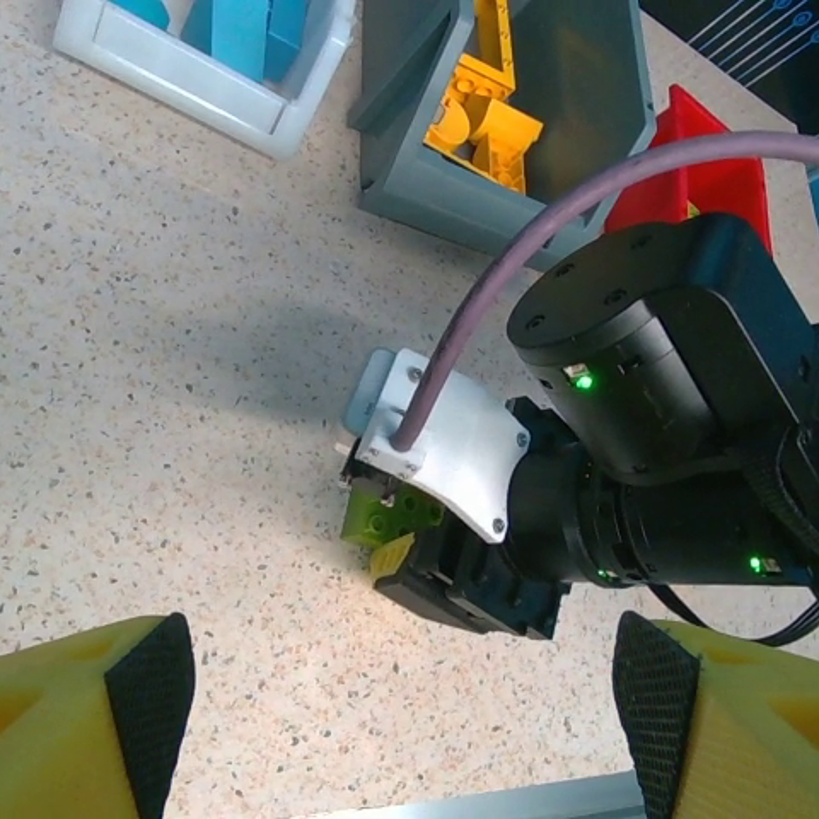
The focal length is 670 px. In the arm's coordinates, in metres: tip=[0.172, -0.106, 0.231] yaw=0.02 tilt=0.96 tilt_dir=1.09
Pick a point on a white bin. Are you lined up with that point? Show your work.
White bin: pixel (101, 34)
Where the gripper would land if it went straight down: (97, 635)
Gap right in the picture: about -0.044 m
Gap up in the picture: about 0.261 m
Picture right, in the arm's axes = (cos(yaw), sin(yaw)) = (cos(0.02), sin(0.02)) = (1.000, 0.020)
Picture up, in the arm's axes = (-sin(yaw), cos(yaw)) = (-0.020, 1.000)
Move = gap right * picture right + gap up * picture up = -0.044 * (1.000, 0.020) + 0.261 * (-0.020, 1.000) = (-0.049, 0.260) m
Target = tip + move = (0.172, -0.106) + (-0.049, 0.260) = (0.123, 0.154) m
Length of the move = sqrt((-0.049)^2 + 0.260^2) = 0.265 m
Lined up (within 0.02 m)? 0.265 >= 0.02, so no
